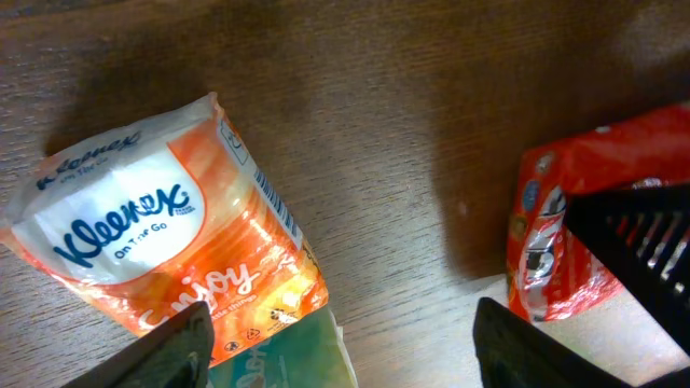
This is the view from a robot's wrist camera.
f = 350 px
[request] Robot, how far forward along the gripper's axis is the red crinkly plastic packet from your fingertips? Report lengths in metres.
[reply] 0.057
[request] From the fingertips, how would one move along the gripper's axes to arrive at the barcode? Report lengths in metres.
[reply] 0.018 left; 0.027 up; 0.016 forward
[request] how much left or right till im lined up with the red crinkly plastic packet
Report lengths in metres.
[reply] 0.111 right
